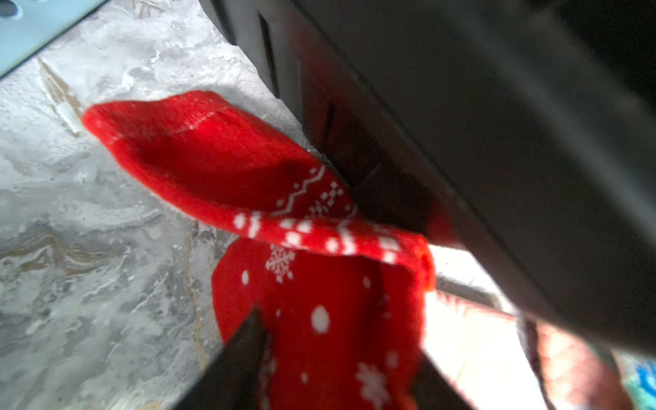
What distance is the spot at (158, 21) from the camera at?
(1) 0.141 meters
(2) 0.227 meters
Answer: (1) 0.141 meters
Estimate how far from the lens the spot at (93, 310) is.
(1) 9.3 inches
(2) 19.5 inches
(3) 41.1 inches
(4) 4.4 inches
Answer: (4) 4.4 inches
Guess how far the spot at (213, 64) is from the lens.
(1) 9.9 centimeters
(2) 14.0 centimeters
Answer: (2) 14.0 centimeters
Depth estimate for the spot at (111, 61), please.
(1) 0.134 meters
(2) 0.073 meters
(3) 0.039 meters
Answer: (1) 0.134 meters
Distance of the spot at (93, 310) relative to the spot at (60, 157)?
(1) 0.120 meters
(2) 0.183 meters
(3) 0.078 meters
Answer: (3) 0.078 meters
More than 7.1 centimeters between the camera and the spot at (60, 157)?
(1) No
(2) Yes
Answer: (2) Yes
